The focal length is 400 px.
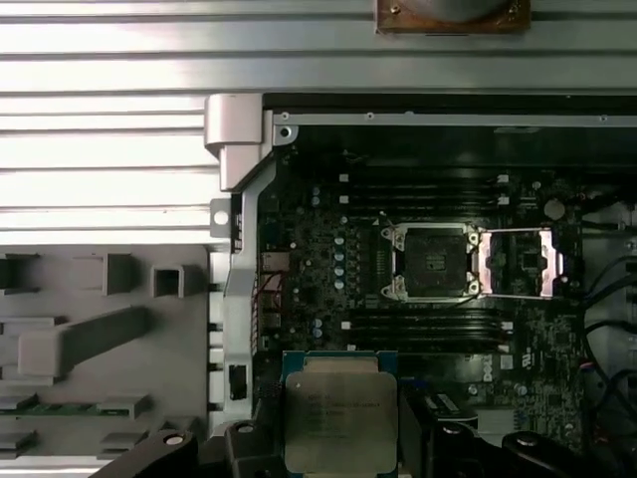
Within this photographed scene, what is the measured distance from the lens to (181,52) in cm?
40.7

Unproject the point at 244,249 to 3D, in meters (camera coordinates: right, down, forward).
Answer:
(-0.044, 0.004, 0.243)

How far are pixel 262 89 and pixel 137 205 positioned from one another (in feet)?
0.572

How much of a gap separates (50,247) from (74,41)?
216 mm

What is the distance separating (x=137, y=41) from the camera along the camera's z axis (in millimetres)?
408

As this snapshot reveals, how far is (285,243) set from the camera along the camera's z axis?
377mm

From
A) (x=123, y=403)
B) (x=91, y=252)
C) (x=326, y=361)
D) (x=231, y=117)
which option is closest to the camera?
(x=326, y=361)

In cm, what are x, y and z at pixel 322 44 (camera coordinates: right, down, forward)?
(0.7, -20.6, 40.7)

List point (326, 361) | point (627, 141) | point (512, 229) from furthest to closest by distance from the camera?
1. point (512, 229)
2. point (627, 141)
3. point (326, 361)

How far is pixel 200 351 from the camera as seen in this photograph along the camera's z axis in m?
0.389

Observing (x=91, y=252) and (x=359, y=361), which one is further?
(x=91, y=252)

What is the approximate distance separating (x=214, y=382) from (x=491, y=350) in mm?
270

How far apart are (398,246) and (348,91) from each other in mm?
168

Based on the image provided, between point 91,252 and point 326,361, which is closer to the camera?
point 326,361

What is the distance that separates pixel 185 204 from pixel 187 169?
36mm

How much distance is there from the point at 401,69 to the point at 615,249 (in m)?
0.281

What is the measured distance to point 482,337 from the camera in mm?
372

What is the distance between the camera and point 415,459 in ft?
0.390

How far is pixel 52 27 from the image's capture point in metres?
0.409

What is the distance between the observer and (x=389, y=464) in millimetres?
148

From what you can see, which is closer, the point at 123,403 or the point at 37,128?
the point at 123,403

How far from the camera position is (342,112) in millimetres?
231

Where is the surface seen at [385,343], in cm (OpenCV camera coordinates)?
(6.5, 9.4, 37.3)
